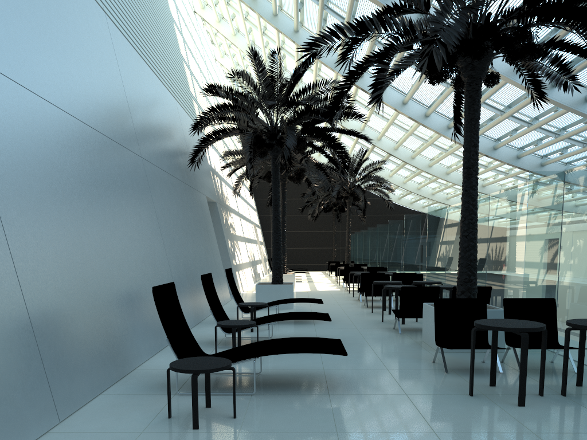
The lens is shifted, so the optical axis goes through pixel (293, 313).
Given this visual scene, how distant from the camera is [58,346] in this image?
471 centimetres

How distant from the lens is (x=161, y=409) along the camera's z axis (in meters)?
4.84

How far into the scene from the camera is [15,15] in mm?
5326

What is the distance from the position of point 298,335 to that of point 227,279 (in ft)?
7.31

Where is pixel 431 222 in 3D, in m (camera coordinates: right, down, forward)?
(3.56, -2.32, 12.84)

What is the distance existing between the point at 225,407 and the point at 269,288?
838 centimetres

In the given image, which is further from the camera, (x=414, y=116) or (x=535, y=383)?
(x=414, y=116)

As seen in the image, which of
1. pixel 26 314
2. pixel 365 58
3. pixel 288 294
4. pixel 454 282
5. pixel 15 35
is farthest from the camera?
pixel 288 294

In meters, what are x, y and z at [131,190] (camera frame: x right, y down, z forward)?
(-2.59, -1.96, 8.01)

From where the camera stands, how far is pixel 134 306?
274 inches

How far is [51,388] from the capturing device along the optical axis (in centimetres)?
443

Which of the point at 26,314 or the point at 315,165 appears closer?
the point at 26,314

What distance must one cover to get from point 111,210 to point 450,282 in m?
8.64

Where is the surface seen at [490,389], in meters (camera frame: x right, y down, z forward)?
(2.17, 0.84, 5.48)

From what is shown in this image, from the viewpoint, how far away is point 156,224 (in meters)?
9.01

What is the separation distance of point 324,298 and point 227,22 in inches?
647

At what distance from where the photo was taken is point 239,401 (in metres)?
5.07

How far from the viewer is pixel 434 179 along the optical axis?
2710 centimetres

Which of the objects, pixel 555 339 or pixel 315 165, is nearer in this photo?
pixel 555 339

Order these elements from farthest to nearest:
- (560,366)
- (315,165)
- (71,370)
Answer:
(315,165), (560,366), (71,370)

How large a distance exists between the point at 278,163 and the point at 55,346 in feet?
32.3

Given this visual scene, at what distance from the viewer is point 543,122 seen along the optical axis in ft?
49.4

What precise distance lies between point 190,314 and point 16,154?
557 cm
